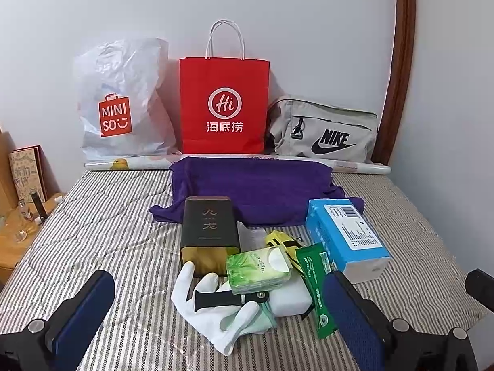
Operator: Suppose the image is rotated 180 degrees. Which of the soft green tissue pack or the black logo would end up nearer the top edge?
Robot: The soft green tissue pack.
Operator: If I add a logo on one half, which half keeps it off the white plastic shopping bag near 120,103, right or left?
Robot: Right.
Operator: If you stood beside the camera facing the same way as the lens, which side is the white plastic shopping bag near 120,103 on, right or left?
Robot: Left.
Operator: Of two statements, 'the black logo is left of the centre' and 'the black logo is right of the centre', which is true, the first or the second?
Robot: The second.
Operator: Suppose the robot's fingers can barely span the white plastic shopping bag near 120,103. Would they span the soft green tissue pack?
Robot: Yes.
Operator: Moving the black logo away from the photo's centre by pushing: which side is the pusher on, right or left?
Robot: Left.
